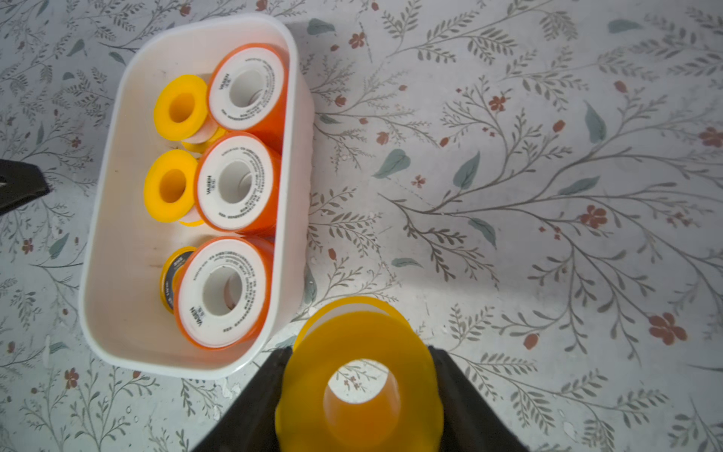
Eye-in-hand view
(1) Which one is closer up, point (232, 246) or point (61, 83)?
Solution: point (232, 246)
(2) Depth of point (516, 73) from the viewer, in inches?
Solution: 8.3
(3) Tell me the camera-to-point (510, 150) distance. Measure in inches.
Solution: 7.9
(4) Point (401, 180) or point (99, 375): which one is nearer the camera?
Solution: point (401, 180)
